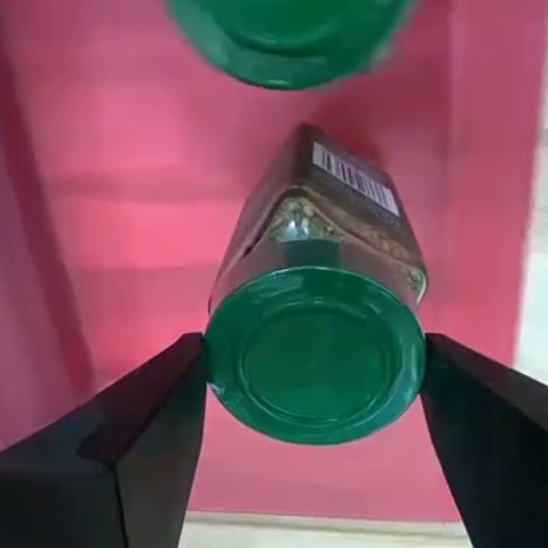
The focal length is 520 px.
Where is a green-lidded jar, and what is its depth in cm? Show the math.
Position in the image: (292, 28)
Endpoints: (183, 30), (396, 30)
Size in the image = 396 - 183 = 213 px
Physical size ≈ 3.6 cm
Distance from the camera = focal length × physical size / size in the image = 520 × 3.6 / 213 = 8.8 cm
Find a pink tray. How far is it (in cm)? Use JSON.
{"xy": [55, 117], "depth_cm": 20.9}
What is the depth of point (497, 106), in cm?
18.8
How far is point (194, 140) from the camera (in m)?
0.21
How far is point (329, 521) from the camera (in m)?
0.29
